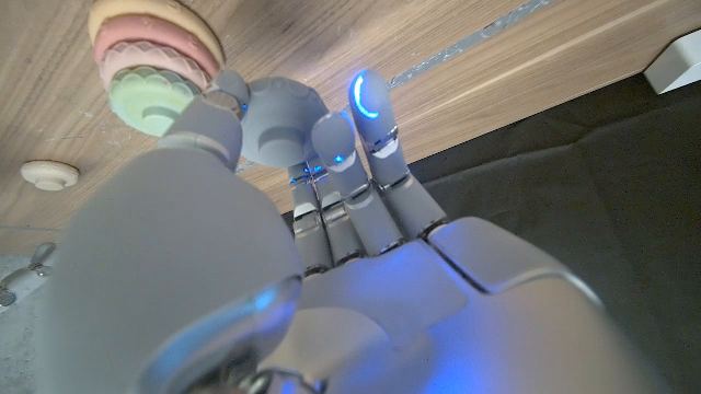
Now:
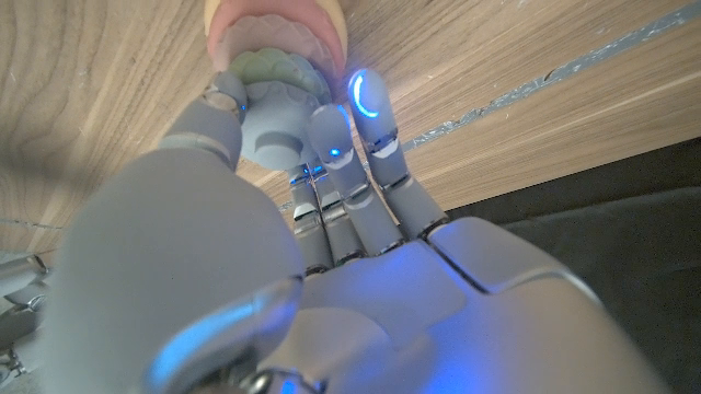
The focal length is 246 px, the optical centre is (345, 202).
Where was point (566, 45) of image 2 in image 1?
[392, 62]
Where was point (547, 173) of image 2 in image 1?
[423, 150]
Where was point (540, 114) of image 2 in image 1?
[397, 106]
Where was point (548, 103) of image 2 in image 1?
[399, 99]
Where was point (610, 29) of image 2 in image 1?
[416, 53]
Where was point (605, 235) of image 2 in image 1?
[458, 194]
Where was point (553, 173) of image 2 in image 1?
[428, 149]
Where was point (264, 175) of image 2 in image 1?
hidden
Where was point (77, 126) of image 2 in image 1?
out of view
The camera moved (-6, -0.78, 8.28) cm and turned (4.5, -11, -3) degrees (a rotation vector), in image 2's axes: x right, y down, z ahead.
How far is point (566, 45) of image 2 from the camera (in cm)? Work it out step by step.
In image 1: (392, 62)
Lens distortion: small, but non-square pixels can throw off triangulation
Depth ≈ 19.6 cm
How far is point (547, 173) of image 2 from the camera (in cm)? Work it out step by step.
In image 1: (423, 150)
Lens distortion: small
With the camera's turn undone = (423, 150) rotated by (-4.5, 11, 3) degrees = (480, 172)
Disparity in x = 480 - 547 = -67 px
Pixels from centre = 480 - 345 = 135 px
Depth = (focal length · move right - pixels from centre · move ahead) / disparity = (246 · (-6) - 135 · 8.28) / (-67) = (-1476 - 1117.8) / (-67) = -2593.8 / (-67) = 38.7 cm
